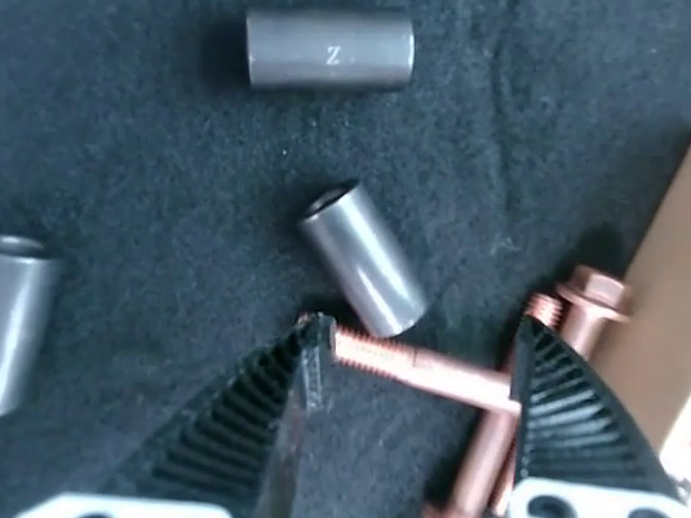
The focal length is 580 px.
<question>Can you estimate how far the marked sleeve seen at x=330, y=49 is from the copper bolt seen at x=410, y=366? Roughly is fine. Tell me briefly.</question>
<answer>Estimated: 3 inches.</answer>
<question>Tell me how far into the scene the spot at x=244, y=499 sits, measured from the camera. Roughly is fine. Tell me briefly.</question>
<answer>That's 3 inches.</answer>
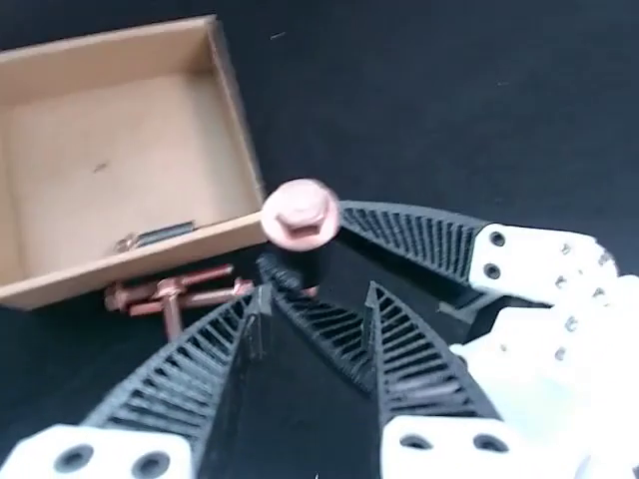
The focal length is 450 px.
<question>Can you estimate how far the spot at x=156, y=220 is from the box seen at x=232, y=95? Roughly is fine. Tell me briefly.</question>
<answer>Estimated: 4 inches.</answer>
<question>Tell me how far into the scene the spot at x=45, y=337 sits, measured from the camera. Roughly is fine. Tell me briefly.</question>
<answer>That's 11 inches.</answer>
